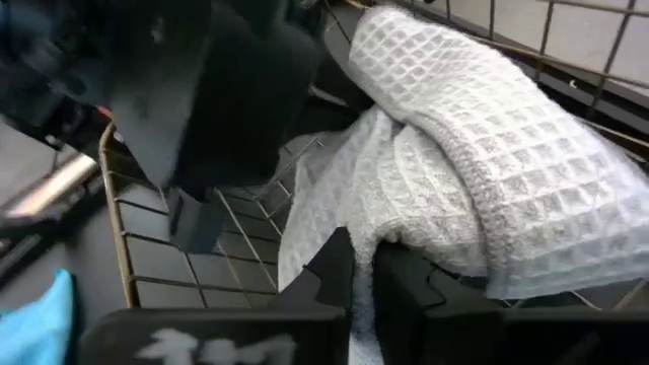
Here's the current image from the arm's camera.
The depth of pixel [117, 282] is 13.7 in.
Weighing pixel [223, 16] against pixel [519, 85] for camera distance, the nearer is pixel [223, 16].
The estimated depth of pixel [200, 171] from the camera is 3.6 in.
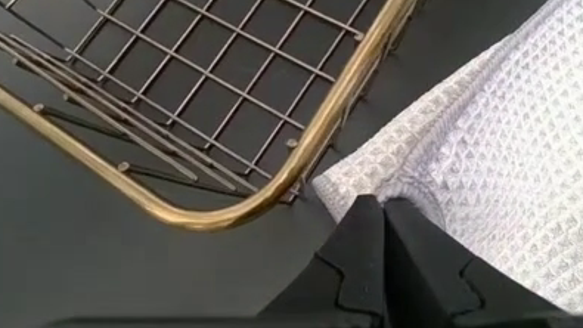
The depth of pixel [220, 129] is 9.4 in.
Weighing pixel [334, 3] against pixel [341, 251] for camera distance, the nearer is pixel [341, 251].
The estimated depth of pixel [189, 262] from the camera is 8.9 in.
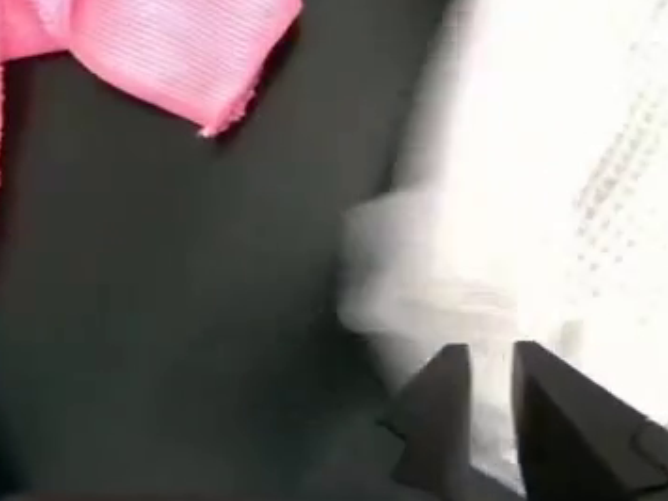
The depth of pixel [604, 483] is 2.3 in.
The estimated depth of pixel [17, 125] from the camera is 8.6 in.
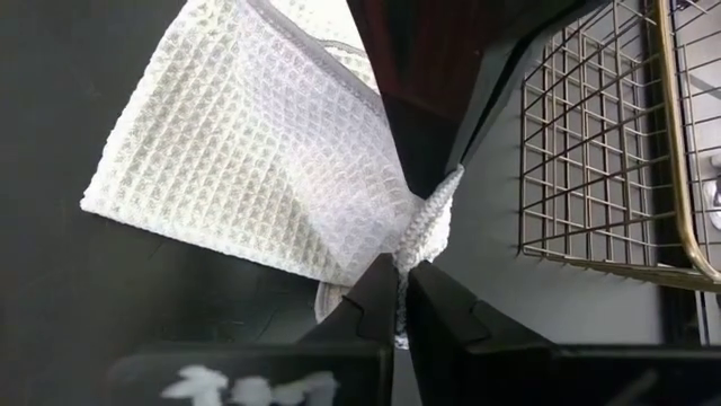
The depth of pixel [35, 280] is 6.6 in.
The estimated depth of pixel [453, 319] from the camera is 2.6 in.
